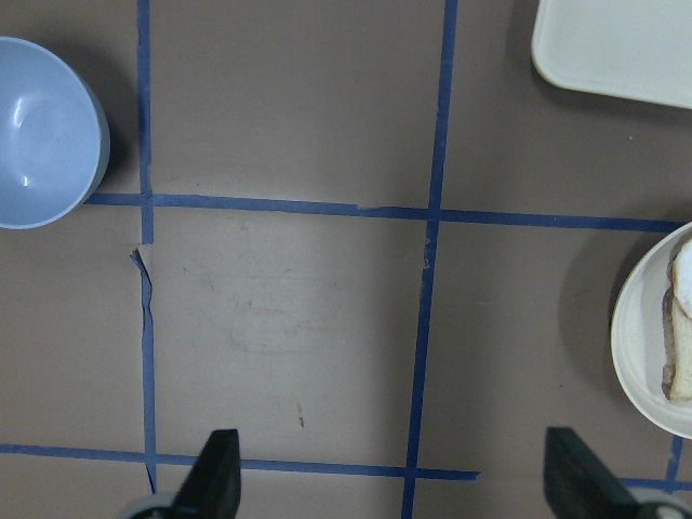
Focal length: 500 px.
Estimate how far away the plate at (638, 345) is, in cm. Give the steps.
Actual size ≈ 15.2 cm
Edges: (651, 249), (651, 421)
Size in the image = 421 - 249 = 172 px
Depth = focal length · actual size / size in the image = 500 · 15.2 / 172 = 44.2 cm
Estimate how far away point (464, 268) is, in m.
0.433
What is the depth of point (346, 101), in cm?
40.9
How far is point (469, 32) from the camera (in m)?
0.398
